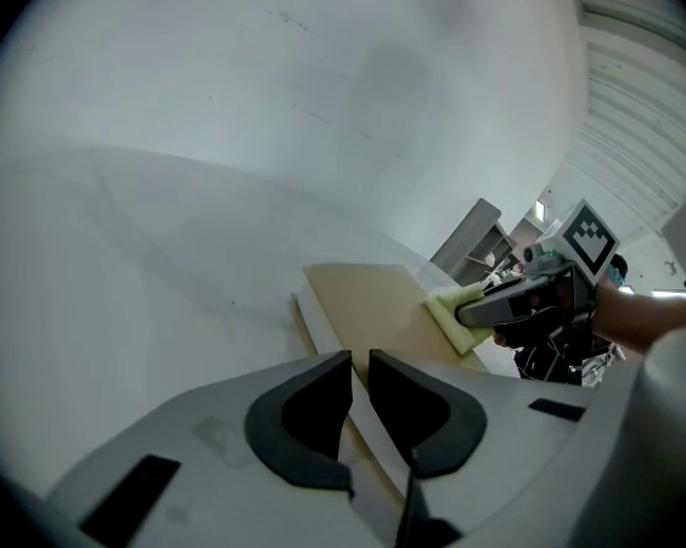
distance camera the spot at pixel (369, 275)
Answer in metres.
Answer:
0.186
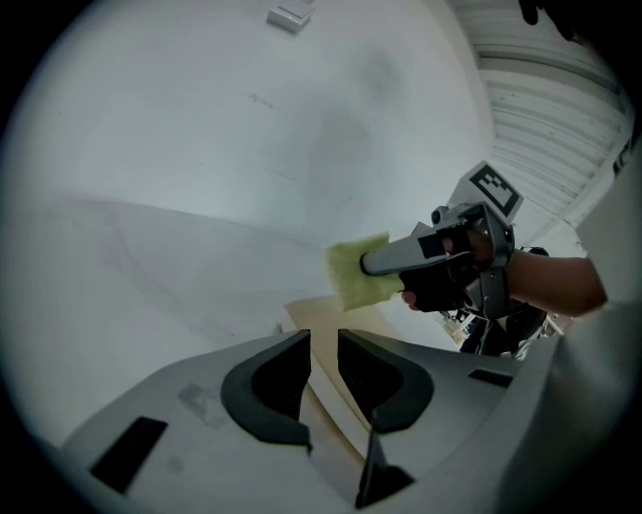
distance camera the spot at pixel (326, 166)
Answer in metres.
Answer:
0.409
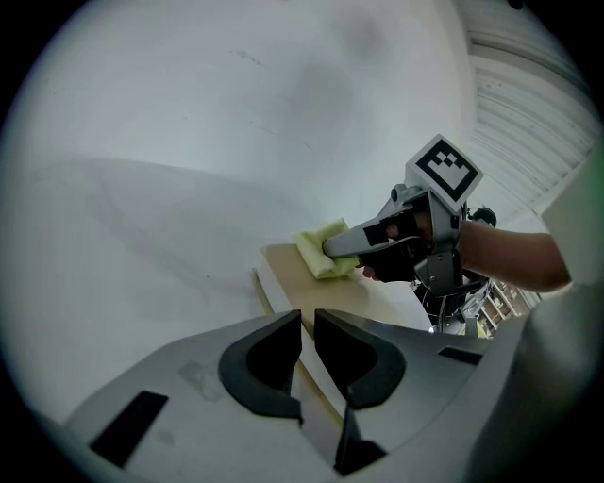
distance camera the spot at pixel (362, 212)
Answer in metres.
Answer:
0.778
